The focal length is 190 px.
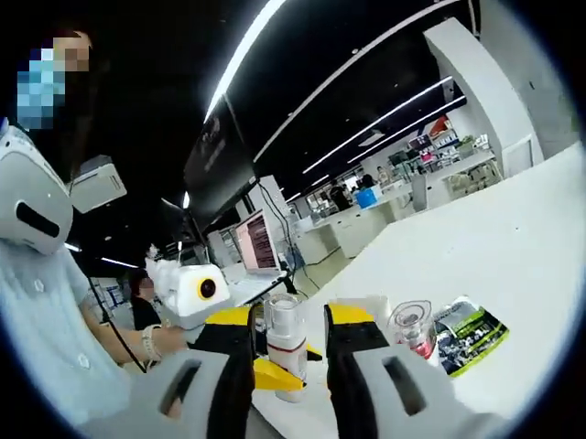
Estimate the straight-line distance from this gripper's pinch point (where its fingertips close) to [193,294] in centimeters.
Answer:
12.5

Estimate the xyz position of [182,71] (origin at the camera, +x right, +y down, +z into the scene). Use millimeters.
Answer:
(-1067, -1455, 1248)

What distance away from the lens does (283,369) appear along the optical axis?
122 mm

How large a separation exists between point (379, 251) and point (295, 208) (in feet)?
14.93

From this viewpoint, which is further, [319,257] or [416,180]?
[319,257]

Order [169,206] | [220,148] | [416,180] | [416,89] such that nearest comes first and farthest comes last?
[220,148]
[169,206]
[416,180]
[416,89]

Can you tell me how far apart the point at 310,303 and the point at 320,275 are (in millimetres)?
2491

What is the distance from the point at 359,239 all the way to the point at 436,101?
4734mm

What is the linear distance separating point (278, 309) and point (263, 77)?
8.348ft

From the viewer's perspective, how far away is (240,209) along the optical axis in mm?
5125

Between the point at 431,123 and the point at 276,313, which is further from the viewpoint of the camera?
the point at 431,123

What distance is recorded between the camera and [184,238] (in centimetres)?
145.6

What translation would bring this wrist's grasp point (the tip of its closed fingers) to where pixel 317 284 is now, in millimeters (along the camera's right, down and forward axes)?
(369, 901, 2552)

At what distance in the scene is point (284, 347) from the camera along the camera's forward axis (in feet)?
0.41

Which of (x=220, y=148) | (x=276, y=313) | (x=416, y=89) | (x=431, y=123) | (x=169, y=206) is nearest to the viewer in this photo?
(x=276, y=313)

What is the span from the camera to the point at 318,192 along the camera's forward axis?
17.124 ft

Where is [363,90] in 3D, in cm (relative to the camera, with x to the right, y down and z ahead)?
(132.1, -234.7, 274.1)

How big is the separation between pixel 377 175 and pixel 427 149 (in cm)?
172.0

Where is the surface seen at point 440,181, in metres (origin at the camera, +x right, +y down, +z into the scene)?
(1.729, -0.436, 1.702)

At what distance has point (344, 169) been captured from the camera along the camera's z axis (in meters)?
5.35

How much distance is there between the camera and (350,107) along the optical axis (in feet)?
10.67

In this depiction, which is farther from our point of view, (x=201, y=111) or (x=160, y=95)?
(x=201, y=111)

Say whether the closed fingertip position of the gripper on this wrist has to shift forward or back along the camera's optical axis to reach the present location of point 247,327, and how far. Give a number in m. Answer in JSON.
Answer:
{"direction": "back", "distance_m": 0.046}

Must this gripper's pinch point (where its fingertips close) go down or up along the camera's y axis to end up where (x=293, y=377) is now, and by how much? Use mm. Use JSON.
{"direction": "down", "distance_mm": 72}

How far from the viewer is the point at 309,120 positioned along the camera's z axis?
331.8 cm

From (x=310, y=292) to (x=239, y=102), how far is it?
9.047 feet

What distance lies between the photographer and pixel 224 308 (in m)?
0.21
